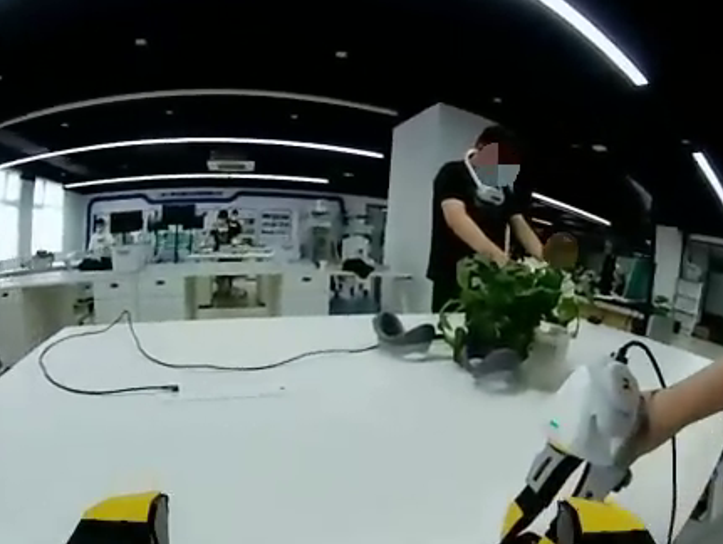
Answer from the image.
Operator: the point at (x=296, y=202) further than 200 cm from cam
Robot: yep
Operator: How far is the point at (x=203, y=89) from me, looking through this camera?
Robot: around 319.0 cm
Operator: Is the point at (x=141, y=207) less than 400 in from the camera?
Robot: yep
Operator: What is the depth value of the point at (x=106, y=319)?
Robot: around 211.0 cm
